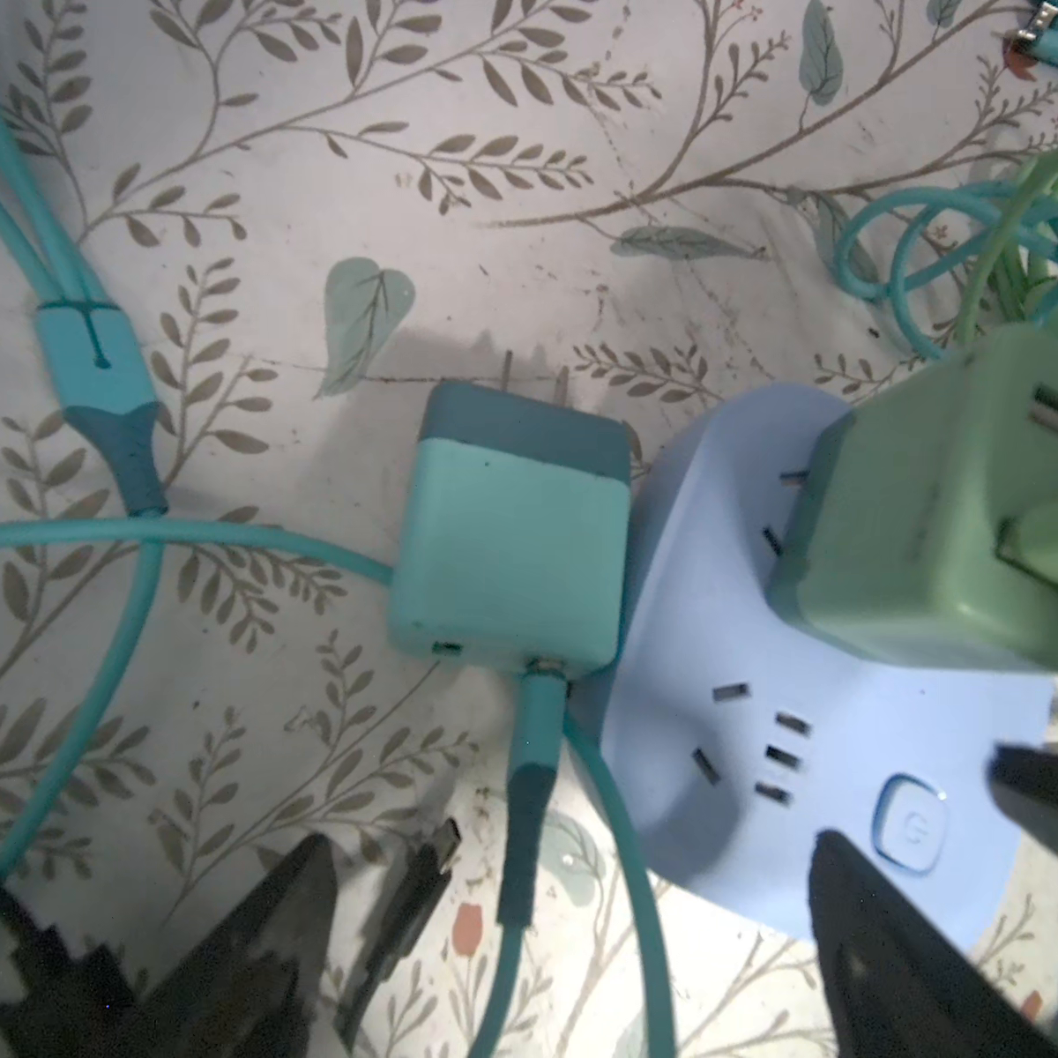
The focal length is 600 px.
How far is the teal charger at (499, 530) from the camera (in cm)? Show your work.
Actual size ≈ 4.0 cm
Opposite edges: (405, 513), (624, 553)
Apparent size = √((624 − 405)² + (553 − 513)²) = 223 px
Depth = focal length × actual size ÷ apparent size = 600 × 4.0 ÷ 223 = 10.8 cm
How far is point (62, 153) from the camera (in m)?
0.12
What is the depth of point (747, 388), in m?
0.15
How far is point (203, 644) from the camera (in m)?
0.12
